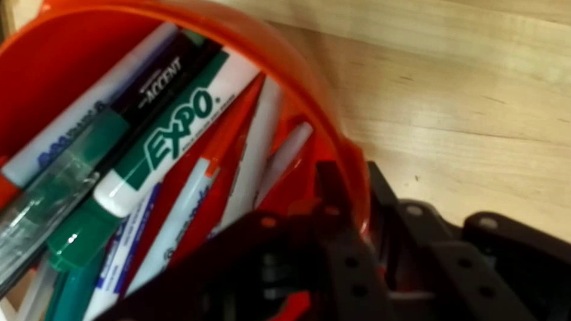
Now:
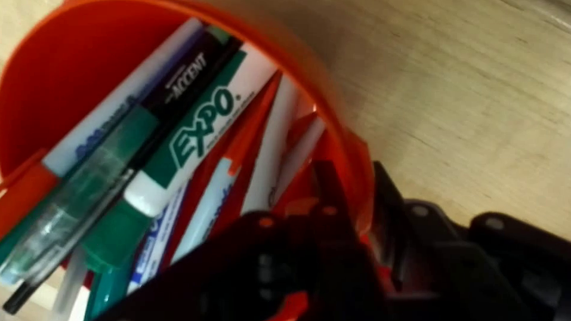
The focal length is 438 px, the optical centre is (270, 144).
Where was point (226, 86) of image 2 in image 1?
moved
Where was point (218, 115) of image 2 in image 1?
moved
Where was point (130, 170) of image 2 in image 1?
moved
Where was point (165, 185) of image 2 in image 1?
moved
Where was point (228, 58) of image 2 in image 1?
moved
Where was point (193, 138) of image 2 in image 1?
moved
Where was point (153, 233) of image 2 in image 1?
moved
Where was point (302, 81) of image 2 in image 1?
moved
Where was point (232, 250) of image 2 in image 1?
on the gripper
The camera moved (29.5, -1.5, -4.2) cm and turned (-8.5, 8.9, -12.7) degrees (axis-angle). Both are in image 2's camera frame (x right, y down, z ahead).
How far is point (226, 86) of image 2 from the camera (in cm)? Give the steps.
Same point in image 1: it moved, so can't triangulate
Depth by eye ~ 17.6 cm
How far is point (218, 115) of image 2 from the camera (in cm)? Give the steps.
Same point in image 1: it moved, so can't triangulate
Depth by eye ~ 17.5 cm
